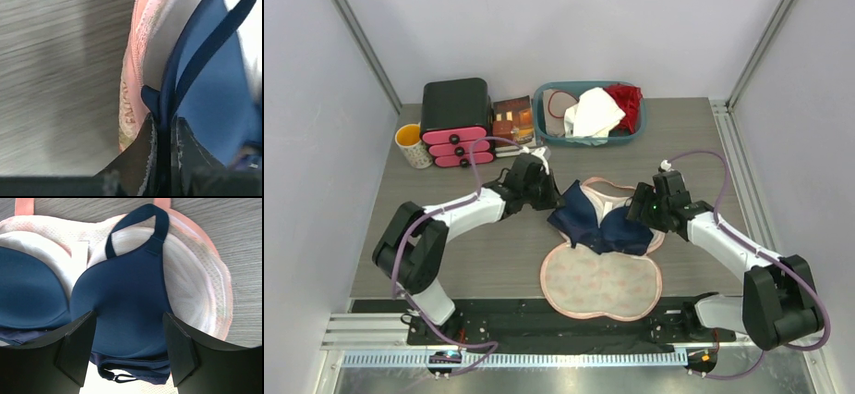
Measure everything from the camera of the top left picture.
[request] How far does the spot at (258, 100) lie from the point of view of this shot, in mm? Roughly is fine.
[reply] 225
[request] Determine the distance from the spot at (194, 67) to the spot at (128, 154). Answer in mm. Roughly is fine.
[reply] 78
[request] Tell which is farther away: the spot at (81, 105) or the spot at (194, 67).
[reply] spot at (81, 105)
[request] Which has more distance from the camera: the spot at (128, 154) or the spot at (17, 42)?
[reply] spot at (17, 42)
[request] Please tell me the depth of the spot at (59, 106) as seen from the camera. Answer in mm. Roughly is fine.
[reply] 194
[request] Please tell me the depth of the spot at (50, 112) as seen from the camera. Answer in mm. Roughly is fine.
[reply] 192
